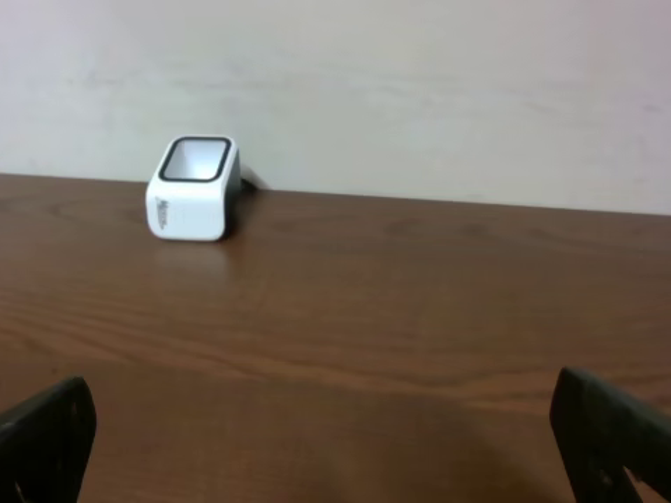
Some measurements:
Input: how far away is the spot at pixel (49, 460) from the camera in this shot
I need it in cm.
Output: About 7.8 centimeters.
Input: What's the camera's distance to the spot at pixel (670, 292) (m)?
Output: About 0.414 meters.
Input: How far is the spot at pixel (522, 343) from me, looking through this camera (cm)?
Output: About 35.5 centimeters.
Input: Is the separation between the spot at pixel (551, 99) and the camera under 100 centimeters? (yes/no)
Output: Yes.
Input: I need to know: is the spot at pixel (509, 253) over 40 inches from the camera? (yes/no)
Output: No.
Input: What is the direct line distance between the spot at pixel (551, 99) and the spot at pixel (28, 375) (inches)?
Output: About 22.2 inches.
